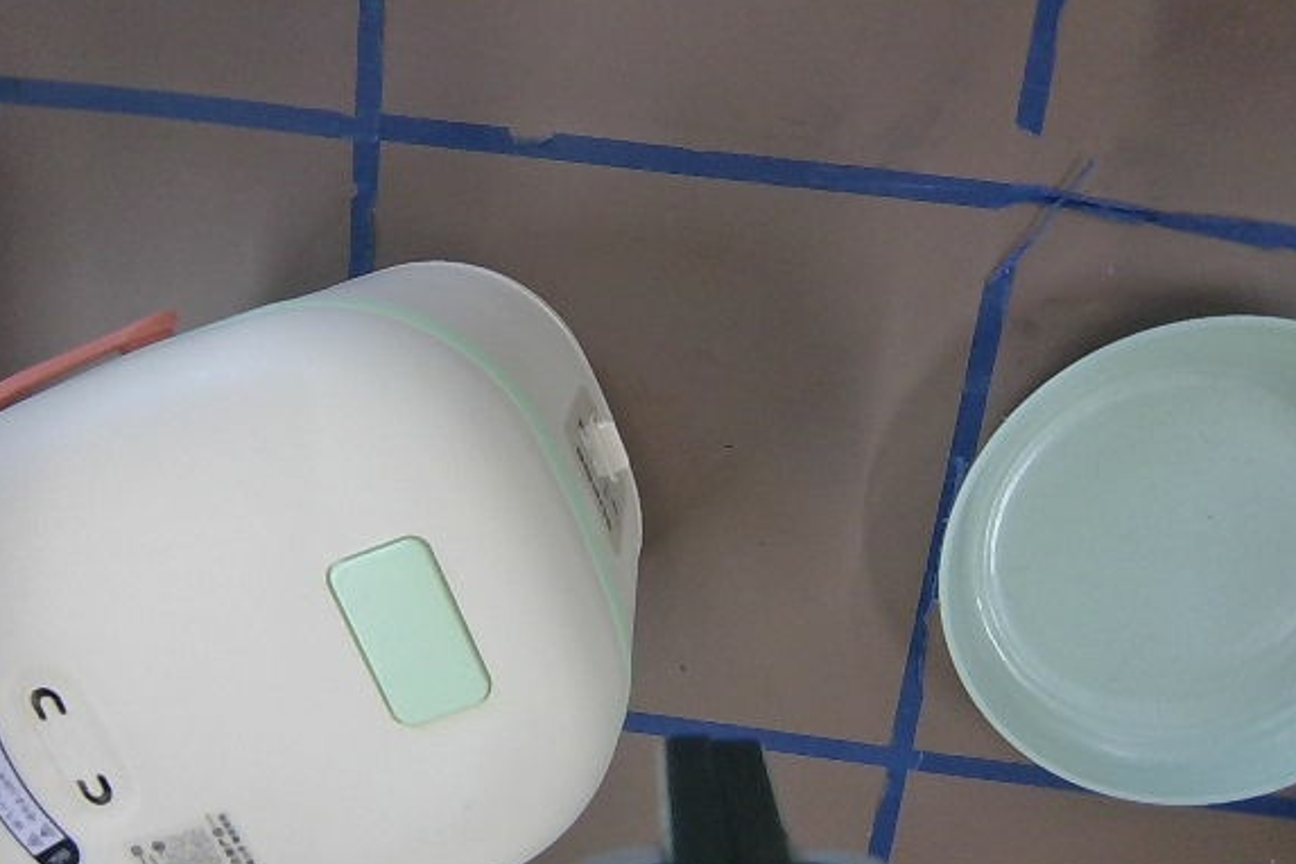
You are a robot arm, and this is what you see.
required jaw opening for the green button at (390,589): 2.6 cm
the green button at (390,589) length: 4.4 cm
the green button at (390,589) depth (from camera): 24.3 cm
